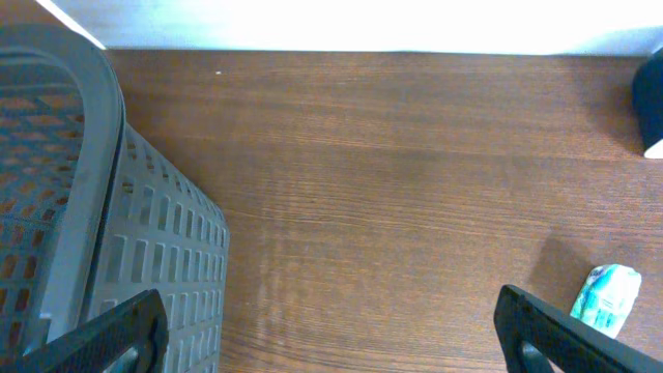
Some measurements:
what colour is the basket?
grey
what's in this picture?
a brown wooden surface seen from above with a grey slotted plastic basket on the left, a small white and teal object at the lower right, a dark object partly in view at the upper right, and two dark gripper fingers at the bottom edge.
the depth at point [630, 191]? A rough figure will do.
401mm
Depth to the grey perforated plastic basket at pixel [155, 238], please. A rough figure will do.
243mm
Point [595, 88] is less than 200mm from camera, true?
no
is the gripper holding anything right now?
no, nothing
